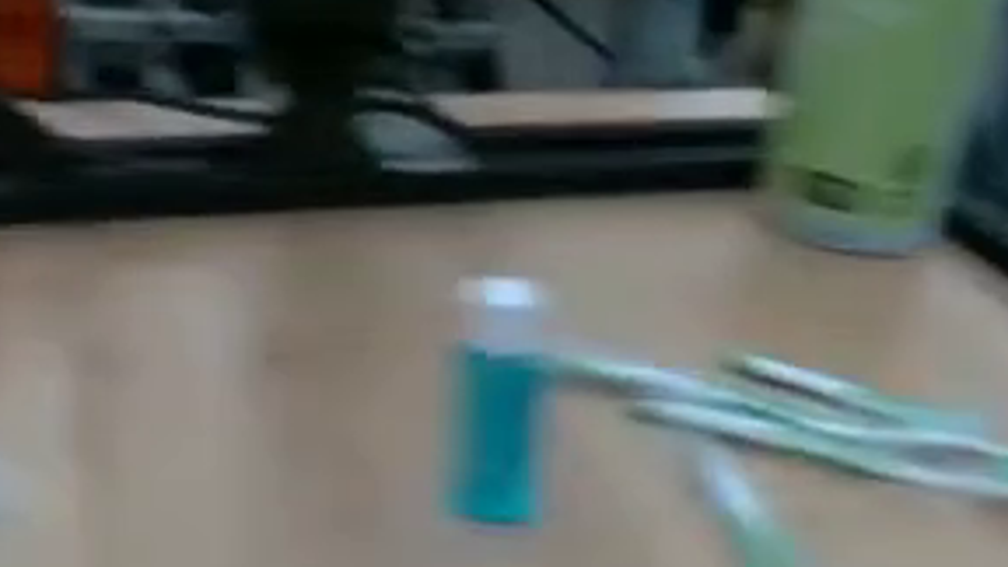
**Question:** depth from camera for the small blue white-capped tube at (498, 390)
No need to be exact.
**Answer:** It's about 16 in away.

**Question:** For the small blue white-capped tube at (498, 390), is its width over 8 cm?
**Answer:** no

